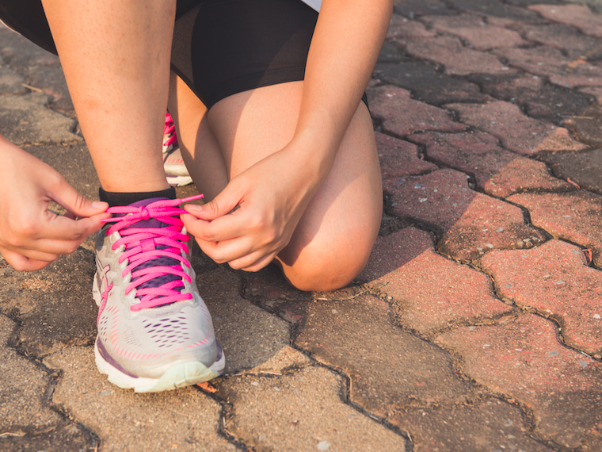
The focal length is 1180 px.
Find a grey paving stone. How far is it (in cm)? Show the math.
Location: (380, 358)
Edge pixels: (306, 315), (464, 402)
Apparent size = √((464 - 306)² + (402 - 315)²) = 180 px
Real size ≈ 15.7 cm
Depth = focal length × real size / apparent size = 1180 × 15.7 / 180 = 102.9 cm
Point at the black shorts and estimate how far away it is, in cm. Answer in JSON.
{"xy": [206, 18], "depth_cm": 118.3}
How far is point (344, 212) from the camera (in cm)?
109.3
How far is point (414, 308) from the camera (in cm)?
109.7
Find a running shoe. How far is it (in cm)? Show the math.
Location: (151, 301)
Edge pixels: (135, 203), (165, 388)
Apparent size = √((165 - 135)² + (388 - 203)²) = 187 px
Real size ≈ 15.7 cm
Depth = focal length × real size / apparent size = 1180 × 15.7 / 187 = 99.1 cm
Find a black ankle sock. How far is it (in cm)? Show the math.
Location: (134, 196)
Edge pixels: (100, 198), (176, 193)
Apparent size = √((176 - 100)² + (198 - 193)²) = 76 px
Real size ≈ 6.5 cm
Depth = focal length × real size / apparent size = 1180 × 6.5 / 76 = 100.9 cm
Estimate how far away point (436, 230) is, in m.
1.229
